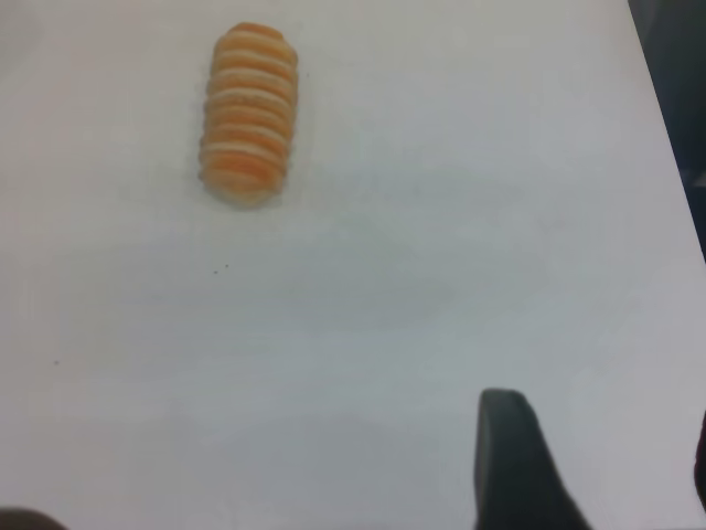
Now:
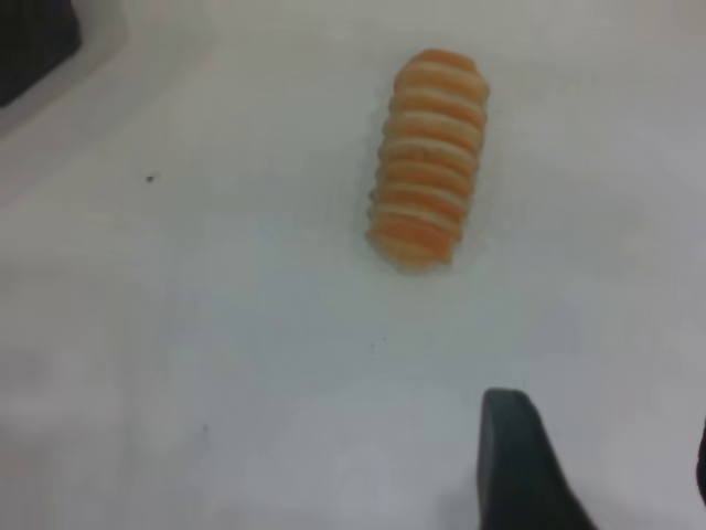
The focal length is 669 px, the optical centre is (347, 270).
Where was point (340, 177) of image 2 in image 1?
[172, 135]
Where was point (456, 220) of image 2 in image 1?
[279, 155]
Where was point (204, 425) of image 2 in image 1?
[53, 359]
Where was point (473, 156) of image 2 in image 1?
[289, 103]
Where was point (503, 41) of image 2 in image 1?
[307, 23]
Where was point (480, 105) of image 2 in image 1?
[290, 65]
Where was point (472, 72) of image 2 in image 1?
[281, 40]
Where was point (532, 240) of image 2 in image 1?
[346, 175]
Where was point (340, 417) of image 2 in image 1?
[188, 336]
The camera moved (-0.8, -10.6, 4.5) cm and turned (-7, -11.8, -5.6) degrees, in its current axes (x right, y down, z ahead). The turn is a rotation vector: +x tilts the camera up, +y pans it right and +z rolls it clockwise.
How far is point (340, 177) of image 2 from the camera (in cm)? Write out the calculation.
Match in image 1: (172, 135)
Lens distortion: small
With the camera's turn undone = (172, 135) rotated by (7, 11.8, 5.6) degrees = (328, 43)
Disparity in y = 43 - 177 = -134 px
Pixels from centre = 43 - 270 = -227 px
Depth = (focal length * move down - pixels from centre * move ahead) / disparity = (669 * (-10.6) - (-227) * 4.5) / (-134) = (-7091.4 - (-1021.5)) / (-134) = -6069.9 / (-134) = 45.3 cm
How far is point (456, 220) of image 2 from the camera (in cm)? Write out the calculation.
Match in image 1: (279, 155)
Lens distortion: small
With the camera's turn undone = (279, 155) rotated by (7, 11.8, 5.6) degrees = (433, 69)
Disparity in y = 69 - 220 = -151 px
Pixels from centre = 69 - 270 = -201 px
Depth = (focal length * move down - pixels from centre * move ahead) / disparity = (669 * (-10.6) - (-201) * 4.5) / (-151) = (-7091.4 - (-904.5)) / (-151) = -6186.9 / (-151) = 41.0 cm
